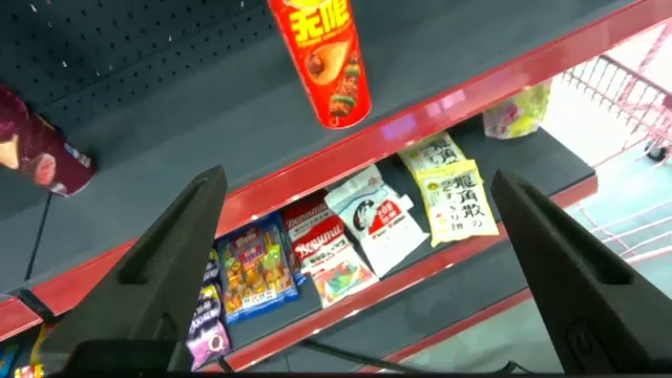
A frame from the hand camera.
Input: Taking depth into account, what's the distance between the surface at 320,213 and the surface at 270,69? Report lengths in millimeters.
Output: 382 millimeters
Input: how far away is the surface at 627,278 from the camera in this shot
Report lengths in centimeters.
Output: 8.3 centimeters
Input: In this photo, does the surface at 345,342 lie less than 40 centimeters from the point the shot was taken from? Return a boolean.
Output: false
